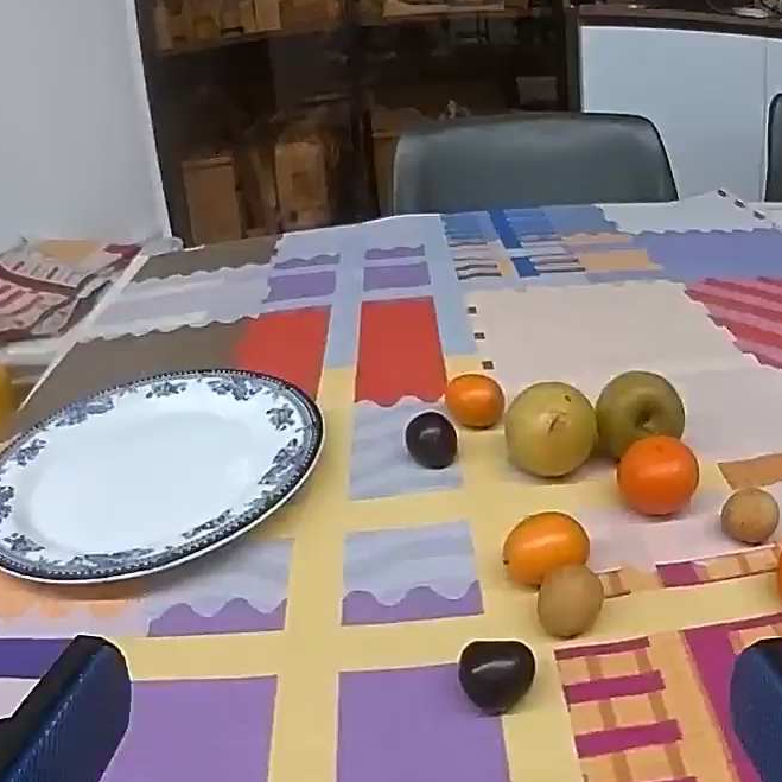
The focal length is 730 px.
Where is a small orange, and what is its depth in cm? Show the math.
Location: (659, 472)
Edges: (629, 504), (687, 446)
Size in pixels = √((687 − 629)² + (504 − 446)²) = 82 px
Actual size ≈ 4.0 cm
Distance from the camera = focal length × actual size / size in pixels = 730 × 4.0 / 82 = 35.6 cm
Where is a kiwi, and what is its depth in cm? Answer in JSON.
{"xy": [572, 591], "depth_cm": 28.1}
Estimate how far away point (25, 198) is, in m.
1.62
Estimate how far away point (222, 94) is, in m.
1.39
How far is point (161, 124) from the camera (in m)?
1.31
